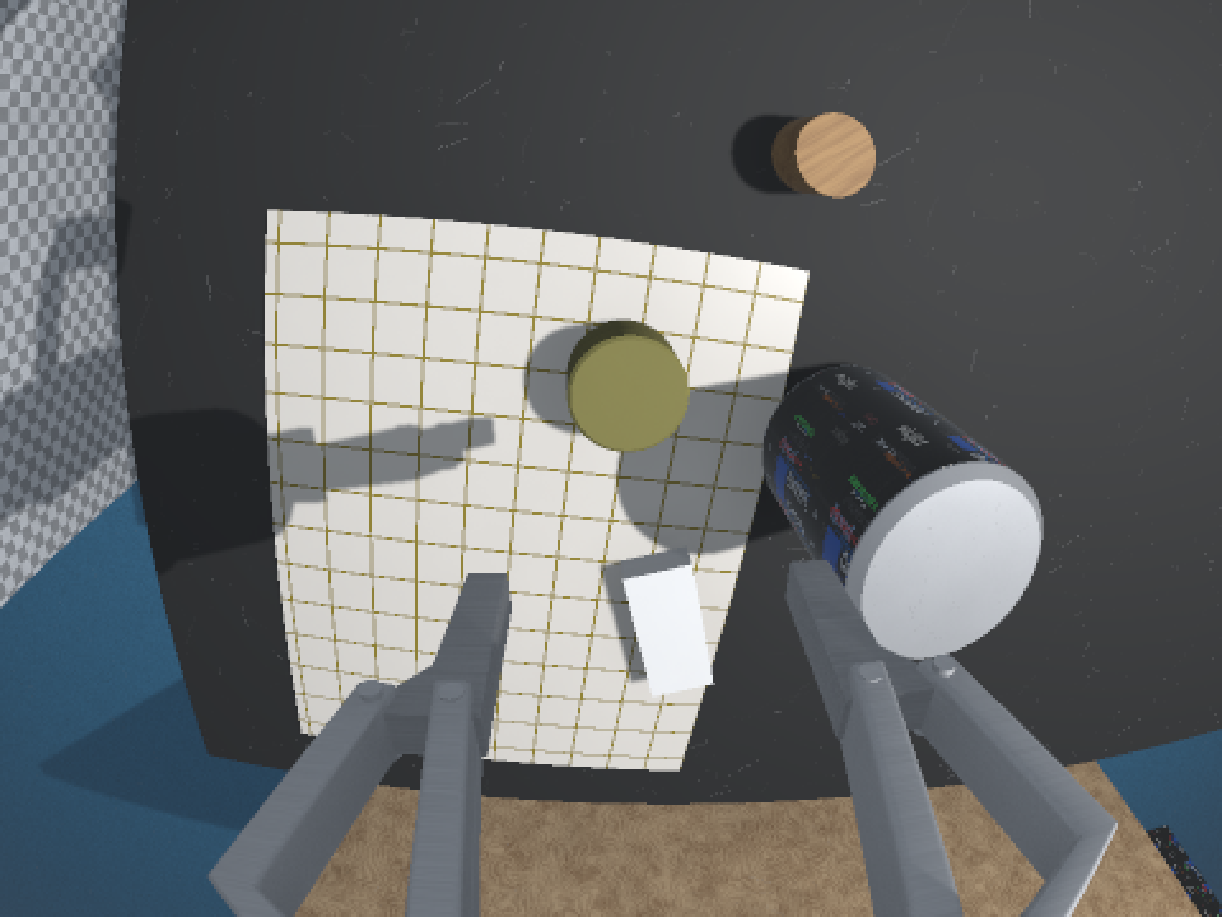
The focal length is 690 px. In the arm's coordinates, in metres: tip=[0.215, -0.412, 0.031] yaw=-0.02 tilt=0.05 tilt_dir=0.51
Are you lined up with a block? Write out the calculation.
Block: pixel (668, 620)
Where the gripper would land: (616, 419)
Error right in the picture ≈ 0.023 m
Error up in the picture ≈ -0.104 m
Picture right, in the arm's axes = (cos(yaw), sin(yaw)) = (cos(-0.02), sin(-0.02)) = (1.000, -0.020)
Picture up, in the arm's axes = (-sin(yaw), cos(yaw)) = (0.020, 1.000)
Move = error right * picture right + error up * picture up = 0.023 * (1.000, -0.020) + (-0.104) * (0.020, 1.000) = (0.021, -0.104) m
Goal = tip + move = (0.215, -0.412) + (0.021, -0.104) = (0.236, -0.516) m
Length of the move = sqrt(0.021^2 + (-0.104)^2) = 0.106 m
Lined up (within 0.02 m)? 0.106 >= 0.02, so no
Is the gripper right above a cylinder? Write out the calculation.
Cylinder: pixel (627, 385)
Where the gripper would land: (616, 419)
Error right in the picture ≈ 0.005 m
Error up in the picture ≈ 0.013 m
Picture right, in the arm's axes = (cos(yaw), sin(yaw)) = (cos(-0.02), sin(-0.02)) = (1.000, -0.020)
Picture up, in the arm's axes = (-sin(yaw), cos(yaw)) = (0.020, 1.000)
Move = error right * picture right + error up * picture up = 0.005 * (1.000, -0.020) + 0.013 * (0.020, 1.000) = (0.005, 0.013) m
Goal = tip + move = (0.215, -0.412) + (0.005, 0.013) = (0.220, -0.399) m
Length of the move = sqrt(0.005^2 + 0.013^2) = 0.014 m
Lined up (within 0.02 m)? 0.014 < 0.02, so yes
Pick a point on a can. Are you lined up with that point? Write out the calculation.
Can: pixel (902, 510)
Where the gripper would land: (616, 419)
Error right in the picture ≈ 0.077 m
Error up in the picture ≈ -0.001 m
Picture right, in the arm's axes = (cos(yaw), sin(yaw)) = (cos(-0.02), sin(-0.02)) = (1.000, -0.020)
Picture up, in the arm's axes = (-sin(yaw), cos(yaw)) = (0.020, 1.000)
Move = error right * picture right + error up * picture up = 0.077 * (1.000, -0.020) + (-0.001) * (0.020, 1.000) = (0.077, -0.003) m
Goal = tip + move = (0.215, -0.412) + (0.077, -0.003) = (0.292, -0.415) m
Length of the move = sqrt(0.077^2 + (-0.003)^2) = 0.077 m
Lined up (within 0.02 m)? 0.077 >= 0.02, so no
